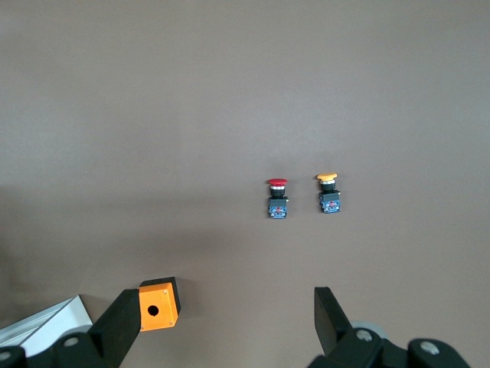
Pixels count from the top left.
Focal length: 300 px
**To have my jaws aim straight at the red-capped button, which way in my camera view: up or down?**
Camera frame says up.

**In the photo, does the red-capped button appear to the left of the hand? (yes/no)**
no

**What forward distance along the tool axis separates the fingertips from the red-capped button (inches)? Roughly is fine.**
Still 17 in.

